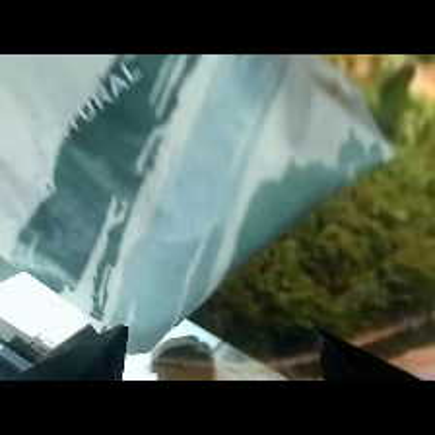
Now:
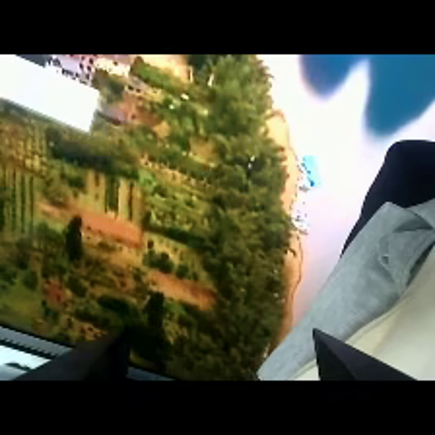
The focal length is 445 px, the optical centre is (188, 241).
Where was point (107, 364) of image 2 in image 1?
on the gripper
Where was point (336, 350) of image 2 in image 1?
on the gripper
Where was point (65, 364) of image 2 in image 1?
on the gripper
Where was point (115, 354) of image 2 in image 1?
on the gripper
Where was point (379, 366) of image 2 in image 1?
on the gripper
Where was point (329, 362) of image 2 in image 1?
on the gripper
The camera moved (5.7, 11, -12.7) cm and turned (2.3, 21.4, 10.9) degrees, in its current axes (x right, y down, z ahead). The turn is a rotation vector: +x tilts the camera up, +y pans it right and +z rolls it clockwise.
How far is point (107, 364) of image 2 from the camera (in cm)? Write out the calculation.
Match in image 1: it moves with the camera, so can't triangulate
Depth by eye ≈ 14.1 cm
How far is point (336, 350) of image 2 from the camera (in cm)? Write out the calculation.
Match in image 1: it moves with the camera, so can't triangulate
Depth by eye ≈ 14.0 cm
